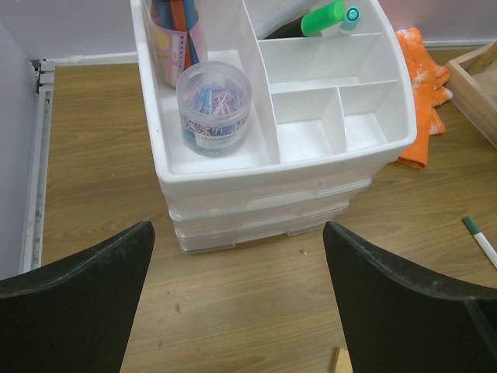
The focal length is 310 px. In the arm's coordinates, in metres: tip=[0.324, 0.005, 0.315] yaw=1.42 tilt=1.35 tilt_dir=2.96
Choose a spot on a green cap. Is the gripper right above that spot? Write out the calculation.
Green cap: at (330, 15)
Where the gripper would land: (219, 302)
Gap right in the picture: about 0.075 m
Gap up in the picture: about 0.191 m
Picture right, in the arm's axes = (cos(yaw), sin(yaw)) = (cos(1.42), sin(1.42)) = (0.150, 0.989)
Picture up, in the arm's axes = (-sin(yaw), cos(yaw)) = (-0.989, 0.150)
Move = gap right * picture right + gap up * picture up = 0.075 * (0.150, 0.989) + 0.191 * (-0.989, 0.150) = (-0.178, 0.103) m
Target = tip + move = (0.324, 0.005) + (-0.178, 0.103) = (0.146, 0.108) m
Length of the move = sqrt((-0.178)^2 + 0.103^2) = 0.206 m
Lined up (within 0.02 m)? 0.206 >= 0.02, so no
